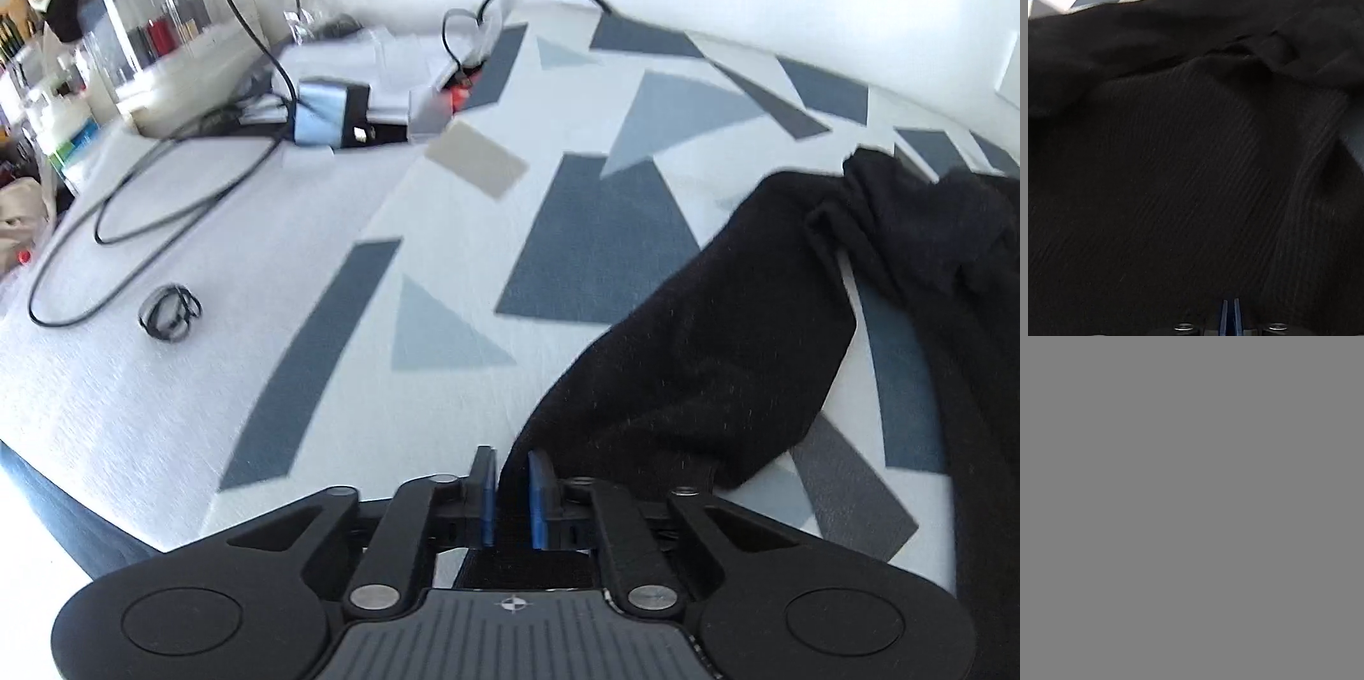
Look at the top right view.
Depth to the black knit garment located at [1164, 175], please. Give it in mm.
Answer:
approximately 209mm
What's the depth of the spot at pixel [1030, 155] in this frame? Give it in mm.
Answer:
approximately 231mm
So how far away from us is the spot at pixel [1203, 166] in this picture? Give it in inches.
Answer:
approximately 8.2in
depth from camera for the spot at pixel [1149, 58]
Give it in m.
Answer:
approximately 0.271m
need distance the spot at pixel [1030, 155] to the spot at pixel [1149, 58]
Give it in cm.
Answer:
approximately 10.5cm
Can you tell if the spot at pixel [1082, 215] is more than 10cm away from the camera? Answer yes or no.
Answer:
yes
